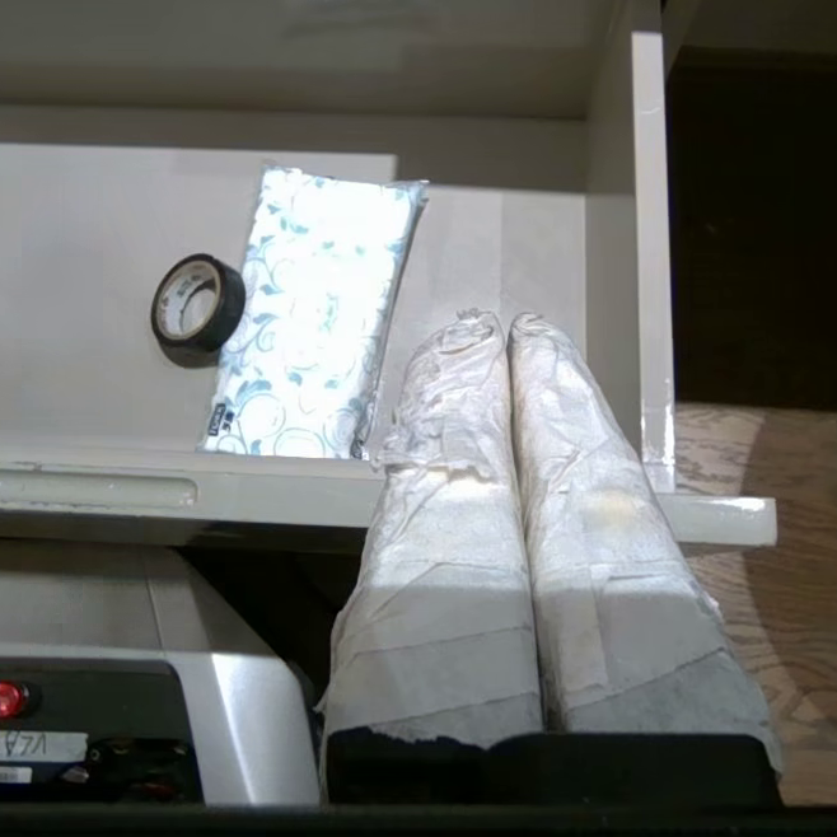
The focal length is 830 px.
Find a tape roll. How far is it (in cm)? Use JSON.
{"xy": [199, 304], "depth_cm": 53.3}
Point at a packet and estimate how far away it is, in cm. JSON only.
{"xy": [314, 314], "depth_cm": 50.2}
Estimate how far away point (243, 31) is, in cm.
48.9
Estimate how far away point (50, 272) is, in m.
0.547
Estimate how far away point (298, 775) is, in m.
0.607
